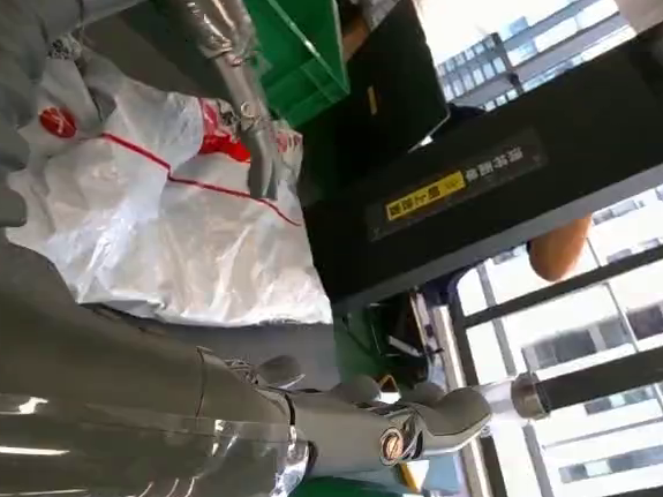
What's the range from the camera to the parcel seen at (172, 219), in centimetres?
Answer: 37.1 cm
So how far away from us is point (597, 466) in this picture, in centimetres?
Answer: 290.6 cm
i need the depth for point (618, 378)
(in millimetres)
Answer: 2790 mm
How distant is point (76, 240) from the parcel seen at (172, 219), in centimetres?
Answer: 10.2 cm
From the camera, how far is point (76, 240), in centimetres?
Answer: 27.3 cm
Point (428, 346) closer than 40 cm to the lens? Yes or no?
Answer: no
